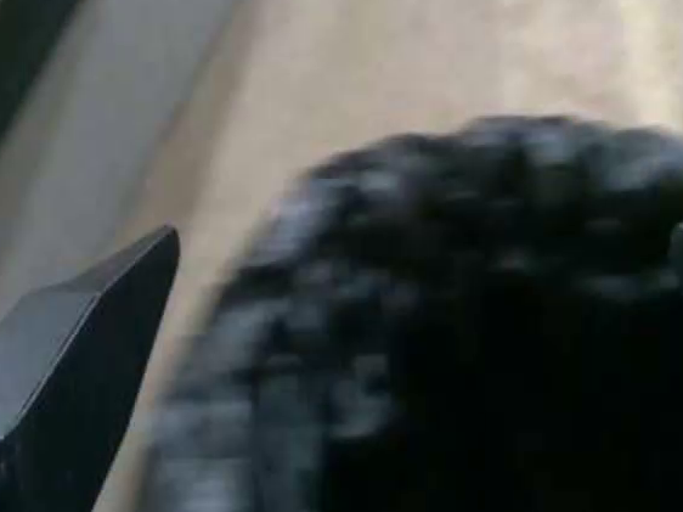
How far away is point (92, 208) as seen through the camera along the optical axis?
1.910 feet

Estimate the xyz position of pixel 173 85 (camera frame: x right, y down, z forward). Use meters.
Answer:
(-0.193, -0.147, 0.689)

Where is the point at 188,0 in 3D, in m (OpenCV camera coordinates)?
(-0.176, -0.222, 0.687)

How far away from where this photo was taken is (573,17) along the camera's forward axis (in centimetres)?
67.7

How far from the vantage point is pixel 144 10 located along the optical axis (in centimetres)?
61.4

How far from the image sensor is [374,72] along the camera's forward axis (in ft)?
2.263

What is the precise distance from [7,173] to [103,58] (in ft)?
0.442

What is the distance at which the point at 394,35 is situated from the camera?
2.356ft

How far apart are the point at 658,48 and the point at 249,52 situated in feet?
1.577

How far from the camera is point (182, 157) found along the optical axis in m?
0.678

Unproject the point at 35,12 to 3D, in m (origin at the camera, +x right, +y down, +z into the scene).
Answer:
(-0.199, -0.119, 0.391)

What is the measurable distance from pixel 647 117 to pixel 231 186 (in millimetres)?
434

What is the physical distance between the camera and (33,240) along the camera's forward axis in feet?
1.680

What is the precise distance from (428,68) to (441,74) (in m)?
0.018

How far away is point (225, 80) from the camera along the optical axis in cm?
73.4

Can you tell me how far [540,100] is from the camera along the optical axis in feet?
2.032
